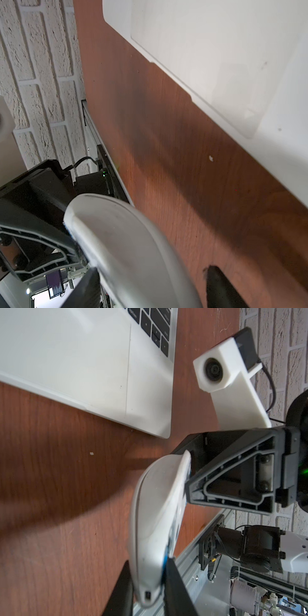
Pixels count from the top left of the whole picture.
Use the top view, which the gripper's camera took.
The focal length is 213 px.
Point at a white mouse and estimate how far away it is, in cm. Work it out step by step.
Pixel: (134, 261)
Edge pixels: (108, 293), (177, 255)
Span in the image = sqrt((177 - 108)^2 + (293 - 255)^2) = 79 px
Actual span: about 3.1 cm
Depth = focal length * actual span / span in the image = 213 * 3.1 / 79 = 8.4 cm
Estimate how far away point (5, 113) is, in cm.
15.6
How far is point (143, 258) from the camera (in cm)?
8.8
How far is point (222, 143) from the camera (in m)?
0.112
